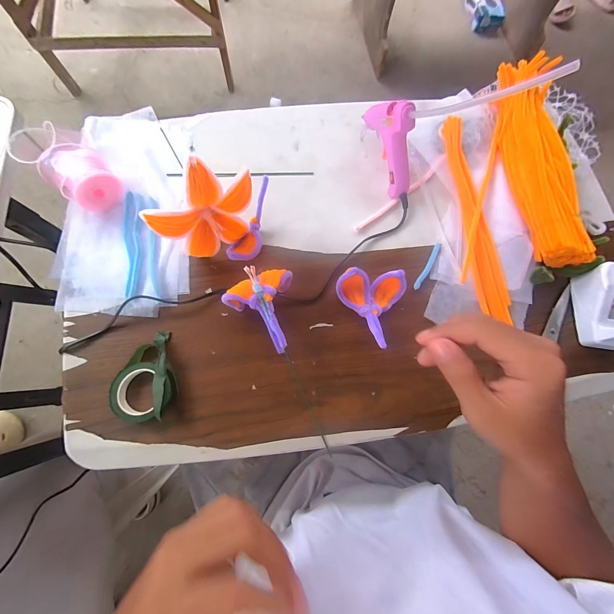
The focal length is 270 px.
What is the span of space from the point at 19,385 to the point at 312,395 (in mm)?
497

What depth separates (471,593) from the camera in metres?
0.205

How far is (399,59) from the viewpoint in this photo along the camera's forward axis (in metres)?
1.315

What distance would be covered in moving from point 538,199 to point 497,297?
0.133 meters

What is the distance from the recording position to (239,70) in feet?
4.070

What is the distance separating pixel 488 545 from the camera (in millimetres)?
260

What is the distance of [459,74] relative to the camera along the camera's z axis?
4.036 ft

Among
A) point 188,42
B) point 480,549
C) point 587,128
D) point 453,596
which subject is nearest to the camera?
point 453,596

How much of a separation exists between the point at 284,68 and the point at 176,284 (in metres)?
1.405

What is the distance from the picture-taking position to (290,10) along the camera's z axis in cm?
132.9

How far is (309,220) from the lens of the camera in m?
0.381

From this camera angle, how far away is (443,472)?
455mm

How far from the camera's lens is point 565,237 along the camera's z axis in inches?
12.76

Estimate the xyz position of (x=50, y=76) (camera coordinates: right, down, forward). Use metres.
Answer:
(-1.100, -0.990, 1.178)

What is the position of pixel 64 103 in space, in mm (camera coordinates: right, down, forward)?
(-974, -819, 1105)

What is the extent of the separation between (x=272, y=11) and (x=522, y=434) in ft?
6.297

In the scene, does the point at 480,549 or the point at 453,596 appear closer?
the point at 453,596

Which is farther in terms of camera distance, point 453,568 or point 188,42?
point 188,42

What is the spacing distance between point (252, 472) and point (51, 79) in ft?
5.760

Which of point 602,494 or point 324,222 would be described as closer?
point 324,222

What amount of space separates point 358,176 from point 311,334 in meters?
0.241

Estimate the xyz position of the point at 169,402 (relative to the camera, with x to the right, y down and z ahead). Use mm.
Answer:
(-150, 104, 299)

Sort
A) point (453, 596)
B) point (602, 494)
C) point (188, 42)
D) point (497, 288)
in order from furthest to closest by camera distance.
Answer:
point (188, 42), point (602, 494), point (497, 288), point (453, 596)
